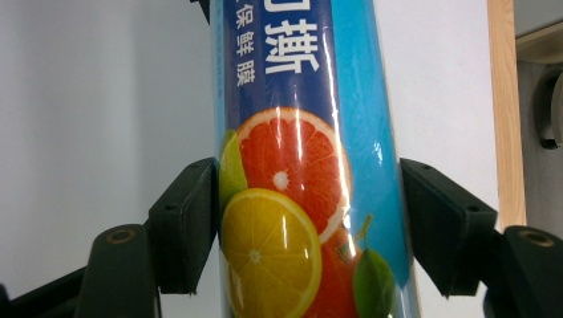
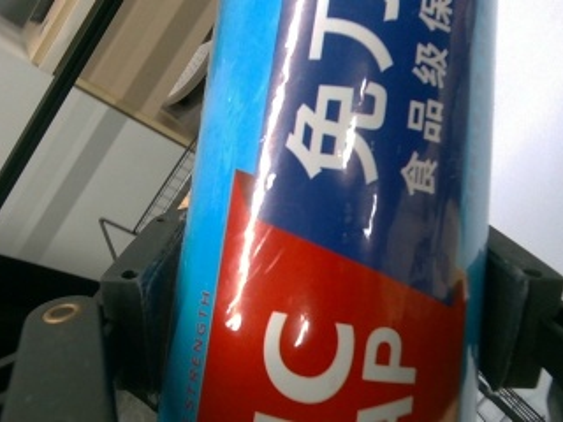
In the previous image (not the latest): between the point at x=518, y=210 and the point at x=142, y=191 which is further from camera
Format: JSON {"answer": "point at x=518, y=210"}
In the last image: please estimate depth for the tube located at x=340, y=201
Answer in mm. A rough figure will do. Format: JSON {"answer_mm": 60}
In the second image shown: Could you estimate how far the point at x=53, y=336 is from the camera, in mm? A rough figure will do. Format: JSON {"answer_mm": 61}
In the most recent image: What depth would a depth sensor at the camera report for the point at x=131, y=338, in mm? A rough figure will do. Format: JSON {"answer_mm": 72}
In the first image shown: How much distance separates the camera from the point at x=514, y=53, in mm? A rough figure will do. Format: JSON {"answer_mm": 405}
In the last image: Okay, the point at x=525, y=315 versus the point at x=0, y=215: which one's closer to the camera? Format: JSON {"answer": "point at x=525, y=315"}
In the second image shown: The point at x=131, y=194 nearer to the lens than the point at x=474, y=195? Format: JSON {"answer": false}
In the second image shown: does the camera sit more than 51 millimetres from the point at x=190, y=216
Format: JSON {"answer": true}
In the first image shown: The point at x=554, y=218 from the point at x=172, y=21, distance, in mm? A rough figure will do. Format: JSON {"answer_mm": 1897}
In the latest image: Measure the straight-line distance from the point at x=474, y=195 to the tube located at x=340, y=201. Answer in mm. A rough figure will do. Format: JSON {"answer_mm": 26}
